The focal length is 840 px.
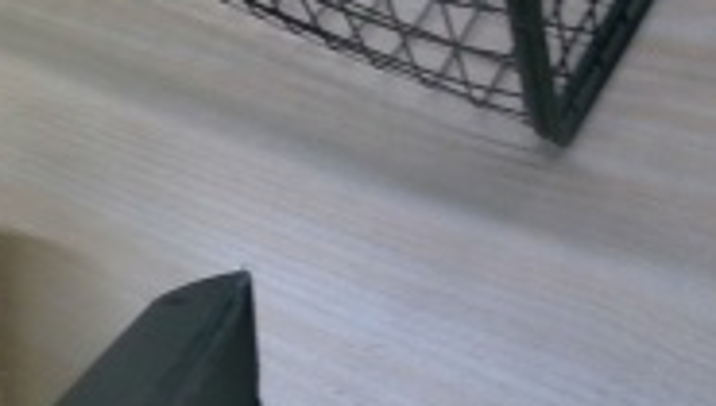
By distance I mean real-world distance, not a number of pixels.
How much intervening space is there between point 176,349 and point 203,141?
12.7cm

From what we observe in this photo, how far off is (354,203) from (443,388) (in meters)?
0.047

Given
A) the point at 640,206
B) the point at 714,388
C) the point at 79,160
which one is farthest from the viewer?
the point at 79,160

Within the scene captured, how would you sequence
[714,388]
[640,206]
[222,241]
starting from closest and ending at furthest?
1. [714,388]
2. [640,206]
3. [222,241]

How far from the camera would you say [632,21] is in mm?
183

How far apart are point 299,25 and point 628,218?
9.5cm

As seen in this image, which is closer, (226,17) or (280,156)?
(280,156)

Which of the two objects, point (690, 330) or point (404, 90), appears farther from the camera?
point (404, 90)

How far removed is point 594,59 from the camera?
180 millimetres

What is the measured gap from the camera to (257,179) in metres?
0.194

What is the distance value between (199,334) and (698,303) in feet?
0.323

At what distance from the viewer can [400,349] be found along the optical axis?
161 millimetres

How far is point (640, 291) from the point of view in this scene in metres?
0.152

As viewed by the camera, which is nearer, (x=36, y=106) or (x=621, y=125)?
(x=621, y=125)

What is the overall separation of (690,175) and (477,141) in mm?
45

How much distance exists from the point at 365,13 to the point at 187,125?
5.1 centimetres

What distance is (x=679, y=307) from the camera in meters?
0.148

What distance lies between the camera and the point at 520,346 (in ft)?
0.505

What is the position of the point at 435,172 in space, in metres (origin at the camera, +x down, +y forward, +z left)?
(-0.006, 0.180, -0.017)

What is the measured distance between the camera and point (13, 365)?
0.617 ft

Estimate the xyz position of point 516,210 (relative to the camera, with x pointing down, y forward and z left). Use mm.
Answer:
(2, 169, -33)

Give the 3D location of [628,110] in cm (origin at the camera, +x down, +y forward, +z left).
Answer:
(-1.9, 17.3, -5.7)

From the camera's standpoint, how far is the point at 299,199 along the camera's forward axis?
0.188m
